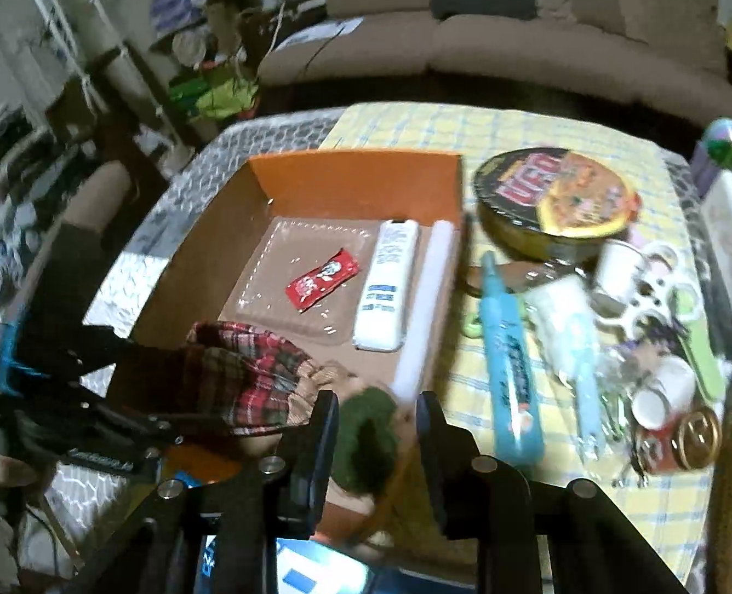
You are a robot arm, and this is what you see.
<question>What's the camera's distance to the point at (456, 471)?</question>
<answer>About 77 millimetres</answer>
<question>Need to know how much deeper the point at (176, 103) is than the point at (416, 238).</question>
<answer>About 980 millimetres</answer>
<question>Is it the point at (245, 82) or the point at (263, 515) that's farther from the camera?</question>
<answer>The point at (245, 82)</answer>
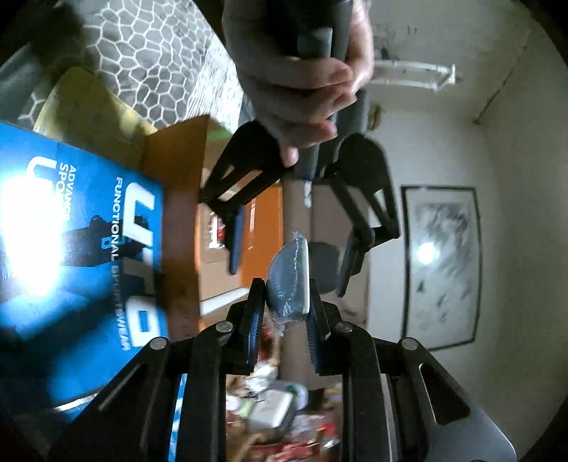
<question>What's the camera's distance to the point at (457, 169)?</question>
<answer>About 1785 millimetres</answer>
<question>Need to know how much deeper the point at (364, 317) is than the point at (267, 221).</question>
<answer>About 1214 millimetres</answer>
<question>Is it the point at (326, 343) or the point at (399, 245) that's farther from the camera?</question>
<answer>The point at (399, 245)</answer>
